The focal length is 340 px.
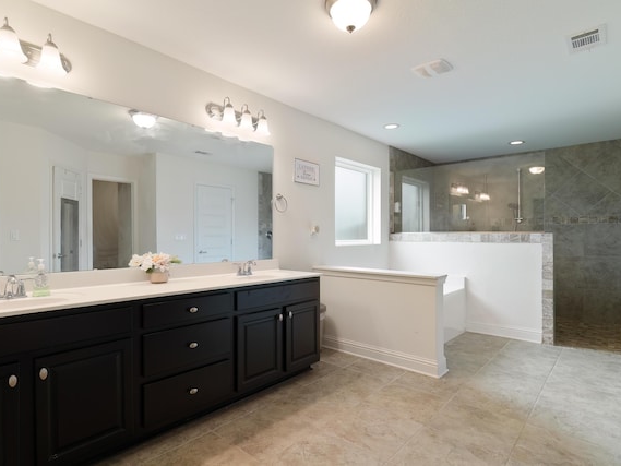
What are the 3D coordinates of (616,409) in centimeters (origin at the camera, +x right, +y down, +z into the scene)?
(192, 112, 220)

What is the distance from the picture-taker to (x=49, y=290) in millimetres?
1790

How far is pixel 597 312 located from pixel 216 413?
16.5ft

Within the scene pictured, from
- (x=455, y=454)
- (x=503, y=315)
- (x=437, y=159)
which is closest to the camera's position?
(x=455, y=454)

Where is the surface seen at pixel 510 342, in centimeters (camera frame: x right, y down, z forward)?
(206, 113, 357)

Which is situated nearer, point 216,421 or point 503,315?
point 216,421

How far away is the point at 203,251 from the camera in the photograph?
101 inches

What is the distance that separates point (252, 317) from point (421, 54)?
211 cm

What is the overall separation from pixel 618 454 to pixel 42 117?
11.6 ft

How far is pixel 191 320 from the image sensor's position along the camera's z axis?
1909 millimetres

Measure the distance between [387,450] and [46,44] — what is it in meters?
2.79

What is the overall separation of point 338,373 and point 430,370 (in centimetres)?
72

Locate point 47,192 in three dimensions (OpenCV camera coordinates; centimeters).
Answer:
(-148, -23, 186)

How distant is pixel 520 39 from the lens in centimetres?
216

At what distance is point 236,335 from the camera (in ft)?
7.00

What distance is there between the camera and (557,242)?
190 inches

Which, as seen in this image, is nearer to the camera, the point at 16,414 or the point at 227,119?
the point at 16,414

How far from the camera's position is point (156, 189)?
230 centimetres

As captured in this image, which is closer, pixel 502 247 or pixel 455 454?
pixel 455 454

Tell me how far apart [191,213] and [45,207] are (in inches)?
34.3

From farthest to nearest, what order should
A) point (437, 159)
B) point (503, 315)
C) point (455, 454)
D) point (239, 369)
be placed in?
1. point (437, 159)
2. point (503, 315)
3. point (239, 369)
4. point (455, 454)

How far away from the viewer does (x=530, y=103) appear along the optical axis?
3.19 m

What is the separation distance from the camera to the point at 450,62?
2.44 m
